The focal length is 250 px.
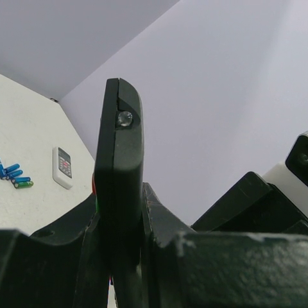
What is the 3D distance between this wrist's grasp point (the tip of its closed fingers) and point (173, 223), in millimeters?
68

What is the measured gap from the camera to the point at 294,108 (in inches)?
31.58

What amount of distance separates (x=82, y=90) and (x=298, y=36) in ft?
2.48

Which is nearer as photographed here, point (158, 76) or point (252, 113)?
point (252, 113)

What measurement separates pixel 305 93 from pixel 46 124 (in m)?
0.79

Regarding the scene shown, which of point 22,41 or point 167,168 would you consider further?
point 167,168

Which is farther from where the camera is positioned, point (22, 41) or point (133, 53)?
point (133, 53)

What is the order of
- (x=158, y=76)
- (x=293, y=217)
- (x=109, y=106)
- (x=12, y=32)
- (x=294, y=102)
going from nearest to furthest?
(x=109, y=106) < (x=293, y=217) < (x=12, y=32) < (x=294, y=102) < (x=158, y=76)

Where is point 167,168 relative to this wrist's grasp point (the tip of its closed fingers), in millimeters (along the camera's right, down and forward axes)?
(62, 30, 715)

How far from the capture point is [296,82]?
0.81 m

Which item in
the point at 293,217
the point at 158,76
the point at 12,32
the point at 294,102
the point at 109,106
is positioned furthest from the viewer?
the point at 158,76

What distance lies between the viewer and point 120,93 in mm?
104

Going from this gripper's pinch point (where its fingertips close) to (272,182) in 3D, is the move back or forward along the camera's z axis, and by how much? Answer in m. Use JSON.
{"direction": "forward", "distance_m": 0.070}

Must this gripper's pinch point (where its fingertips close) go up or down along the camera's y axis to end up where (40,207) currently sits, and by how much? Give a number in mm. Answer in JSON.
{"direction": "down", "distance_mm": 82}

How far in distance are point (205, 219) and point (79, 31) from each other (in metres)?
0.74

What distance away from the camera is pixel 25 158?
51.9 cm

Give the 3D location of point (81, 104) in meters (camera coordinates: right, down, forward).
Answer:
(-0.283, -0.191, 0.964)

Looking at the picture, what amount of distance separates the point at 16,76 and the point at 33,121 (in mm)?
199

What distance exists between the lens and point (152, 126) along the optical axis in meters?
0.89

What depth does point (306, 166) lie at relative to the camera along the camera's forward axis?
201 mm

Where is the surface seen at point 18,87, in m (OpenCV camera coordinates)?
(-0.400, -0.196, 0.713)

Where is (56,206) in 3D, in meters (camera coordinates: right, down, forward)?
(-0.202, 0.110, 0.508)

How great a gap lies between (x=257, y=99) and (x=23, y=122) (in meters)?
0.70

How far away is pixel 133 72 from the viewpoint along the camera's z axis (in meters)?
0.93

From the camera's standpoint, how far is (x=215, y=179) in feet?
2.71

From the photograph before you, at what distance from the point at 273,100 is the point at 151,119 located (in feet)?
1.30

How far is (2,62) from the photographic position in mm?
677
